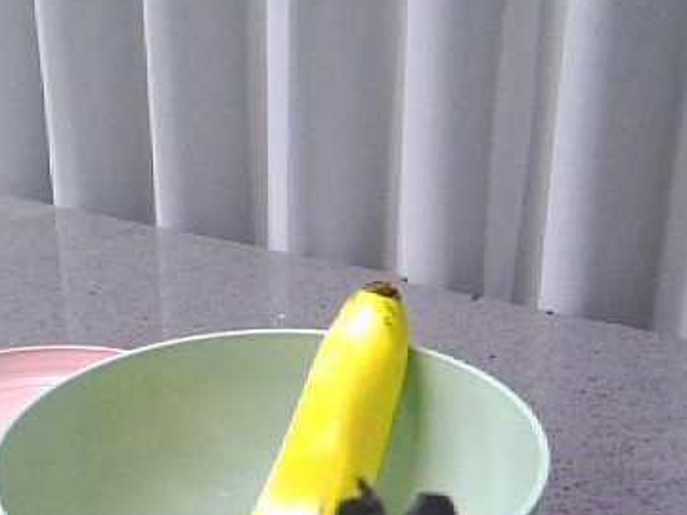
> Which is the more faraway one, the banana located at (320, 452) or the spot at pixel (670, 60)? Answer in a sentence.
Measured from the camera, the farther of the banana located at (320, 452) and the spot at pixel (670, 60) is the spot at pixel (670, 60).
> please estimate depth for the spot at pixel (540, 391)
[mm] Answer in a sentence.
The spot at pixel (540, 391) lies at roughly 587 mm from the camera.
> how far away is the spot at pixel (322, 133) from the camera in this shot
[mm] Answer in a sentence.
The spot at pixel (322, 133) has a depth from the camera of 811 mm.
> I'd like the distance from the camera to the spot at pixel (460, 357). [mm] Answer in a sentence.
Looking through the camera, the spot at pixel (460, 357) is about 639 mm away.
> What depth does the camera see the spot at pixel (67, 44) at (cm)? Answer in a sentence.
Along the camera's viewing axis, the spot at pixel (67, 44) is 91.6 cm out.
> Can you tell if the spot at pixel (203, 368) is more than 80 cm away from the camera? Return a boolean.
False
